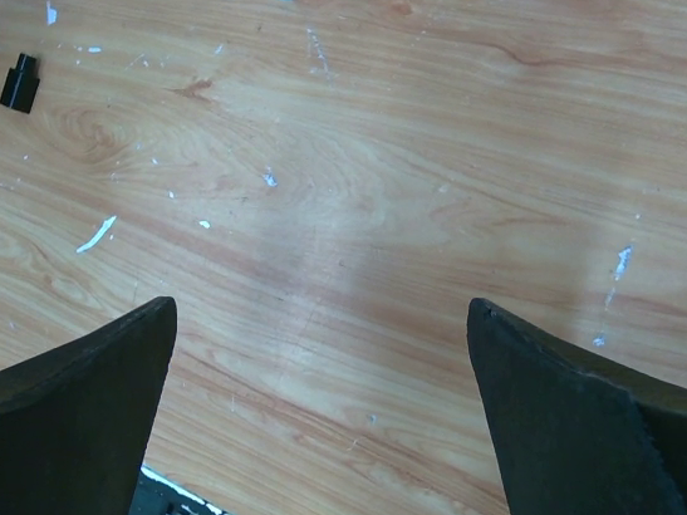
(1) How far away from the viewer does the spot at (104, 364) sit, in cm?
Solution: 10.1 cm
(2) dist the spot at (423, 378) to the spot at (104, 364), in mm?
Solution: 150 mm
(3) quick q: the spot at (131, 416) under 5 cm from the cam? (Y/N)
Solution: N
